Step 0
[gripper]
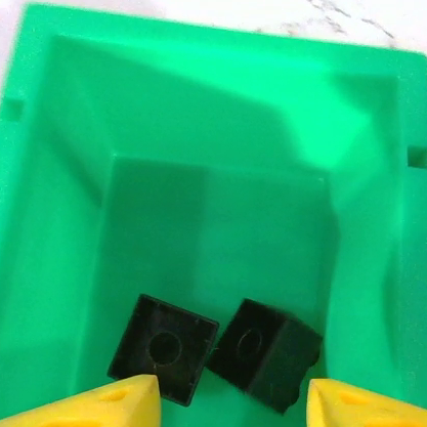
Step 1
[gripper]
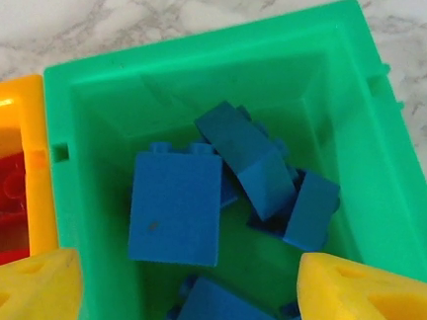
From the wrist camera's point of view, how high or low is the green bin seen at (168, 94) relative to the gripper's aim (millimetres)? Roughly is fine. 13 millimeters up
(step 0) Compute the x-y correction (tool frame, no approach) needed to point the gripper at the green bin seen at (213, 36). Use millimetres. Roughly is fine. 7 millimeters left / 78 millimeters up
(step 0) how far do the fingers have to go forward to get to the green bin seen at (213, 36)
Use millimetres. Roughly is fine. 61 millimeters
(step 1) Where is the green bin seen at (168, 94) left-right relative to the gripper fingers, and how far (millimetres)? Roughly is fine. 10 millimeters left
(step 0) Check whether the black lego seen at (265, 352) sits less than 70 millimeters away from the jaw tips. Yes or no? yes
